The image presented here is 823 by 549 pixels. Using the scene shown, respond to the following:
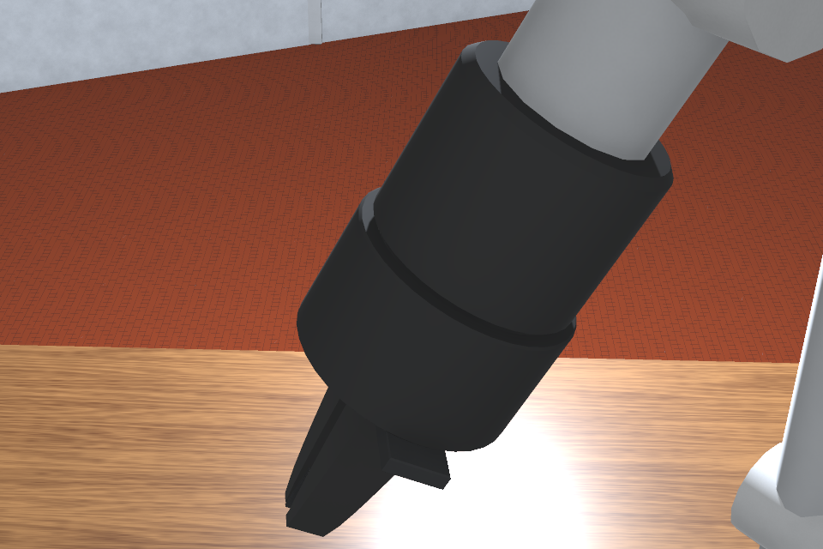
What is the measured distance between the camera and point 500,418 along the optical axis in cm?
38.2

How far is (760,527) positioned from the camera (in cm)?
78.1

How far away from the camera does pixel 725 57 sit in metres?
3.81

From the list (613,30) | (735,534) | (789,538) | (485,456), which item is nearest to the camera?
(613,30)

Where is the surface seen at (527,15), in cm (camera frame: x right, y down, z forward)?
(3.3, -7.5, 34.6)

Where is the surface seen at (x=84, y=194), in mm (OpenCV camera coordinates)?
(-820, -201, 3011)

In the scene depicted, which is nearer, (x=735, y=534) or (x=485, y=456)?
(x=735, y=534)

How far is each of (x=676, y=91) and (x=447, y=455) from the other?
729mm

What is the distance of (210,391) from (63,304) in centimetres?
161.0

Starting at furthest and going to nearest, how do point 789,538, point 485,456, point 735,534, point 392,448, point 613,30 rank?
point 485,456, point 735,534, point 789,538, point 392,448, point 613,30

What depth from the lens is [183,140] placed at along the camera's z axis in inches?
128.63

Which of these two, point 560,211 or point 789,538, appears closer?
point 560,211

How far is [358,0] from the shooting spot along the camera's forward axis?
383.4 cm

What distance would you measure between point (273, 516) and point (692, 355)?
166.8cm

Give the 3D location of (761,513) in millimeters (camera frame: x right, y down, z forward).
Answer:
(227, 155, 779)

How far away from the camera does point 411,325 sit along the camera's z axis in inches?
13.99

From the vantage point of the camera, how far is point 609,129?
0.33 m

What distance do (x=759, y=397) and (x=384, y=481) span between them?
76.7 centimetres

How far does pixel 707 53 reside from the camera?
1.080 feet

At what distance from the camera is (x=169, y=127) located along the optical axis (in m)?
3.33

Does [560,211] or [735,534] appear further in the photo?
[735,534]

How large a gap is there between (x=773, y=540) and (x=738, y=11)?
559 millimetres

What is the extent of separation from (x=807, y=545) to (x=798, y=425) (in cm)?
8.3
